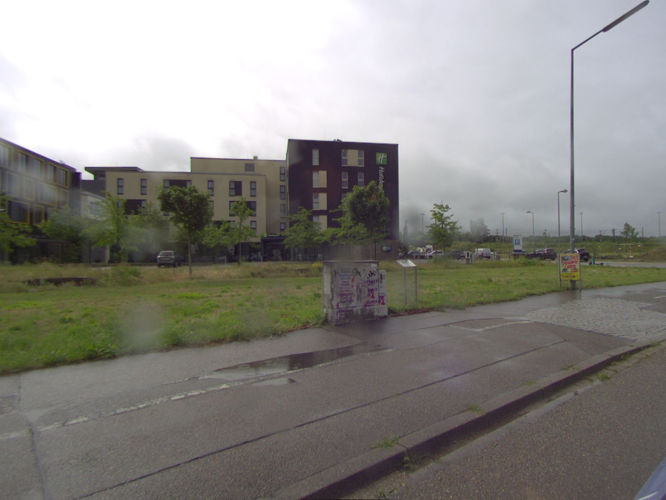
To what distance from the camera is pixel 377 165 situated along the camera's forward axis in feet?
191

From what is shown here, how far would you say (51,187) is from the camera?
2649 inches

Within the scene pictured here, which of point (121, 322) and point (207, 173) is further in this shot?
point (207, 173)

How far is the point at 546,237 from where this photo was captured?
76897 mm

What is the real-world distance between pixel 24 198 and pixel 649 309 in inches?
2838

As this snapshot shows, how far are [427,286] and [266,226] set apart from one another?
182ft

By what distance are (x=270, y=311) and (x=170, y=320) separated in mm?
2005

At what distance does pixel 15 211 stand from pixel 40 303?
58.6 meters

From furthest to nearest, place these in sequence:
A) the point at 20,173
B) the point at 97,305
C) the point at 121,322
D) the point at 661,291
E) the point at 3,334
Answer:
the point at 20,173 → the point at 661,291 → the point at 97,305 → the point at 121,322 → the point at 3,334

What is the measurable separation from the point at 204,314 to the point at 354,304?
3.34m

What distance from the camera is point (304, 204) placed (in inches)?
2233

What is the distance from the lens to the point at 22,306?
1099 cm

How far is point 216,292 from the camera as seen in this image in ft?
48.2

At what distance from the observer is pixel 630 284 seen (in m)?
15.8

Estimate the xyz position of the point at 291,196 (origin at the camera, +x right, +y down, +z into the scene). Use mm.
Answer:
(-5567, -7047, 56484)

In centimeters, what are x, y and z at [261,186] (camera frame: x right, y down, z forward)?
(-1114, -970, 6557)

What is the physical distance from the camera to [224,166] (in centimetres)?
6779

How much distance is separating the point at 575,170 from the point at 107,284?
18.9 meters

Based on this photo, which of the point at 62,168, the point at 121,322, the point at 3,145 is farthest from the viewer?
the point at 62,168

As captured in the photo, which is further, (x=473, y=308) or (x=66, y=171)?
(x=66, y=171)

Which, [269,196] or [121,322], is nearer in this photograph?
[121,322]

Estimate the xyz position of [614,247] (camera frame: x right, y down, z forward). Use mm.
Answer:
(34948, -265, 49528)

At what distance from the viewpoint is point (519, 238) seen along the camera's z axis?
4463 centimetres
